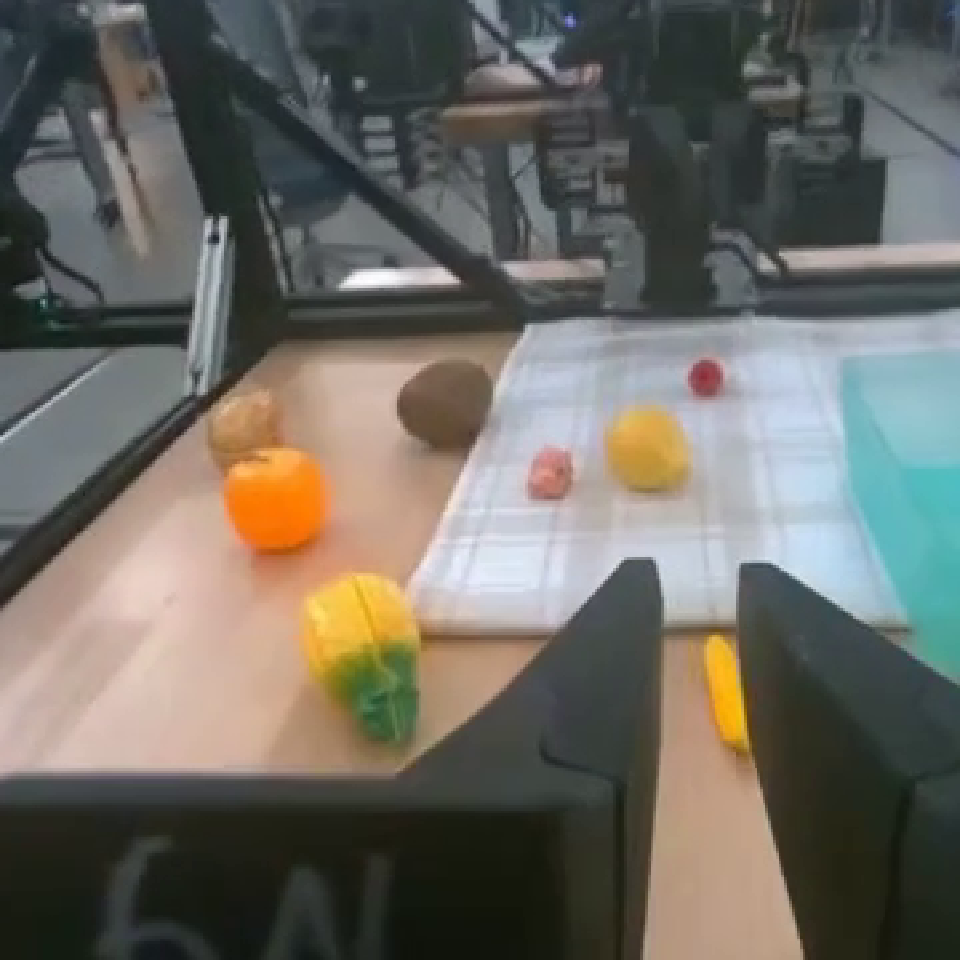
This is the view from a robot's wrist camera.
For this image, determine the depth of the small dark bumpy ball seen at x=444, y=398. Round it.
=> approximately 0.54 metres
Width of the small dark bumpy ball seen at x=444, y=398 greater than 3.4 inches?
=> no
